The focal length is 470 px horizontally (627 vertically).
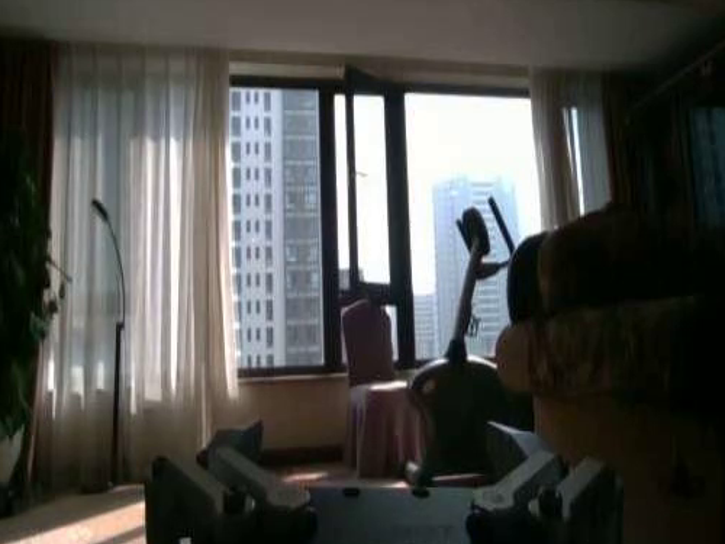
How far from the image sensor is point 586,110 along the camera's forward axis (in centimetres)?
415.9

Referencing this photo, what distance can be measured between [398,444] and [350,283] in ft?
3.36

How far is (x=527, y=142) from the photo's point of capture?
4.26 meters

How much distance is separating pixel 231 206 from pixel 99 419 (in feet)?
4.74

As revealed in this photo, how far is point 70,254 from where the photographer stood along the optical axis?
3.29 metres

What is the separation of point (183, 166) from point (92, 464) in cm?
169.0

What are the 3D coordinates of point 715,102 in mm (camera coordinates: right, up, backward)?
(2587, 932, -3522)

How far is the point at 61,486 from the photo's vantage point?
3071mm

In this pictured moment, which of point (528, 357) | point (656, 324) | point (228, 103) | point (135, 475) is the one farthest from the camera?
point (228, 103)

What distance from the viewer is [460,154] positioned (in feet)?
13.60

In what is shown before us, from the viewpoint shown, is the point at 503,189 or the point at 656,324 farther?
the point at 503,189

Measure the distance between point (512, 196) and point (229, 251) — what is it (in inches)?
95.50

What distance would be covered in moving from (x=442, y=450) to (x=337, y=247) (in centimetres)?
157.7

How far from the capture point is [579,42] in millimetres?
3661

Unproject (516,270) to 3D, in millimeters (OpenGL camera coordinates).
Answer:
(646, 4, -1998)

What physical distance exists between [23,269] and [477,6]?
3022 millimetres

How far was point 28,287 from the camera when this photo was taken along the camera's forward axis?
266.5cm

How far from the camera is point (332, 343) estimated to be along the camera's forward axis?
12.384ft

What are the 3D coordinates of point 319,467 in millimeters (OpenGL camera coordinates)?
(-300, -1020, -3266)

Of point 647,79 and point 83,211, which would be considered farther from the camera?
point 647,79

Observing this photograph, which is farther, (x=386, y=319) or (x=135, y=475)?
(x=386, y=319)

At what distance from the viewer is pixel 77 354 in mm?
3220

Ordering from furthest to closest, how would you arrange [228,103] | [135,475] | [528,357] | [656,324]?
1. [228,103]
2. [135,475]
3. [528,357]
4. [656,324]
